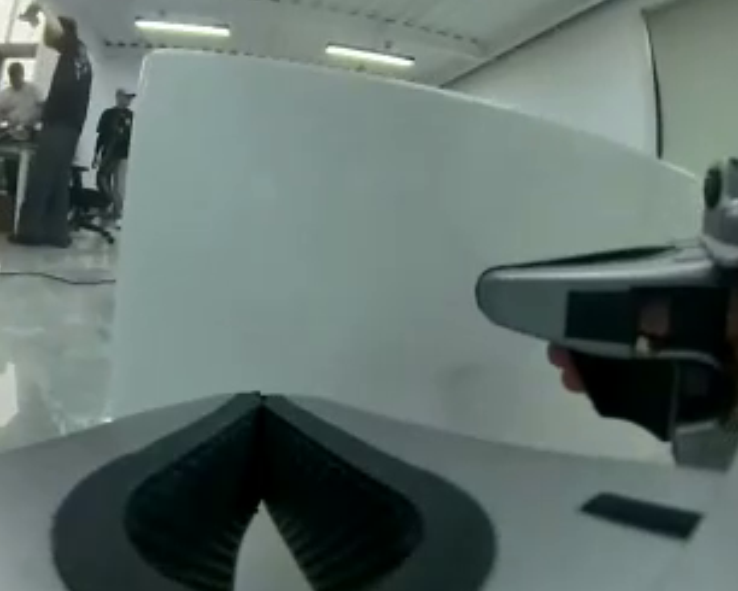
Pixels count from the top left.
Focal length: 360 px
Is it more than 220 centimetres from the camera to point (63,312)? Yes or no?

No.

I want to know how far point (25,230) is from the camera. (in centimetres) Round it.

178 centimetres or so.

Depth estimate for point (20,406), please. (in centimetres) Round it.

Roughly 54 centimetres from the viewpoint.

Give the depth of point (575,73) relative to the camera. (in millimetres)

Close to 3252 millimetres.

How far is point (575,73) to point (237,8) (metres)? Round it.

My estimate is 3.74 metres.

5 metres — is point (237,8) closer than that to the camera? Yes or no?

Yes.

